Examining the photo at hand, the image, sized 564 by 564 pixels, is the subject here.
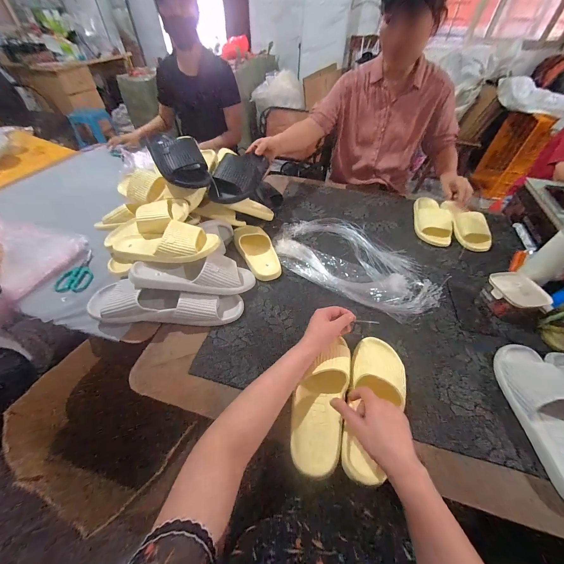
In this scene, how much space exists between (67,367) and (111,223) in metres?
0.376

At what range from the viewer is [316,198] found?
98.4 cm

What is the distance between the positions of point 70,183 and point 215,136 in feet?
2.363

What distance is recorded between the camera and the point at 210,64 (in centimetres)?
113.7

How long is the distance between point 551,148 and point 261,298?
1437mm

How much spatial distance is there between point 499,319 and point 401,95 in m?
0.871

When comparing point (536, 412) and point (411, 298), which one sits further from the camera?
point (411, 298)

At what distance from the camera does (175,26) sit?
39.78 inches

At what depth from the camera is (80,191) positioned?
97.1 cm

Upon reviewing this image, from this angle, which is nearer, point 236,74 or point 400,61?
point 400,61

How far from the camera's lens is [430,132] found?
3.239ft

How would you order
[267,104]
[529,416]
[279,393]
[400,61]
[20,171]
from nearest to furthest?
1. [279,393]
2. [529,416]
3. [400,61]
4. [20,171]
5. [267,104]

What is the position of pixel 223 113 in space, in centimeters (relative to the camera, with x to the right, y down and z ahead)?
(-30.4, -87.5, 127.9)

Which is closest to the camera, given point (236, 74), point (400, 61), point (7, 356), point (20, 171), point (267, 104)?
point (7, 356)

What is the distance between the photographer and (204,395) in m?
0.496

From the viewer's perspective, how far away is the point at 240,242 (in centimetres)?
72.5

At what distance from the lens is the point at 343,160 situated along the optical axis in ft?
3.524

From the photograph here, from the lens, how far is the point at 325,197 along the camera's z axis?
99.5cm

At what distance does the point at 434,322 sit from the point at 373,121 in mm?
847

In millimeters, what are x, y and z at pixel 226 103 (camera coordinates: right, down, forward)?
(-283, -904, 1245)

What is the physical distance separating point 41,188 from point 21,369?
60.0 centimetres

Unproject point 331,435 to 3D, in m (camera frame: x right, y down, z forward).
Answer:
(0.085, 0.265, 0.426)

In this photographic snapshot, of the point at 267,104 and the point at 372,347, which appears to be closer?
the point at 372,347
